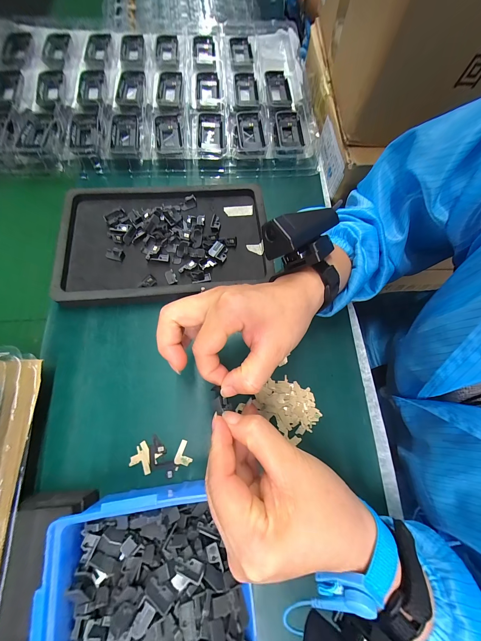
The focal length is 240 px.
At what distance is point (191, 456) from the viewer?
23.7cm

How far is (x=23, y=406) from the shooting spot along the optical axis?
0.714 ft

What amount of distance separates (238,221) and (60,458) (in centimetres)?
32.5

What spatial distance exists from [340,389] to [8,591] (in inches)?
12.53

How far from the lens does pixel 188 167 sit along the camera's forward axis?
0.350 metres

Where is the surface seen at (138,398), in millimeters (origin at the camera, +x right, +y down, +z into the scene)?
(-105, 81, 249)

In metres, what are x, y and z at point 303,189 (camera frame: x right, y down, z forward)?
(0.095, -0.197, 0.362)

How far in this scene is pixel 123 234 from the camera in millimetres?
288

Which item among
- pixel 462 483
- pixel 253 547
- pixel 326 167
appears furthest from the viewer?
pixel 326 167

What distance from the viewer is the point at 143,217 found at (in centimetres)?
29.5

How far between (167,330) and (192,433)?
129 mm

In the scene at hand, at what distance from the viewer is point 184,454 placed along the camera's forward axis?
0.236 meters

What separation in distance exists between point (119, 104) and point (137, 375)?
0.392 metres

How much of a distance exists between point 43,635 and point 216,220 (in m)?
0.369

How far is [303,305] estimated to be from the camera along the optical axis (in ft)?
0.606

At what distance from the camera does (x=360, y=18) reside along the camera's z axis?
1.068ft

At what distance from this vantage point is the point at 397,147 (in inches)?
8.99

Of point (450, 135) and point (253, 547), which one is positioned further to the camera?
point (450, 135)

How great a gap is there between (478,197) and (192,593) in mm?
369

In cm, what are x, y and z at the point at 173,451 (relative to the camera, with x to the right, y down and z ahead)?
(-6.6, 12.9, 23.7)

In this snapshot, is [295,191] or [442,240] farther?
[295,191]

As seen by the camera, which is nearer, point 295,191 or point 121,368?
point 121,368

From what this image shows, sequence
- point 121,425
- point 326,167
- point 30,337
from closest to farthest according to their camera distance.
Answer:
1. point 121,425
2. point 30,337
3. point 326,167
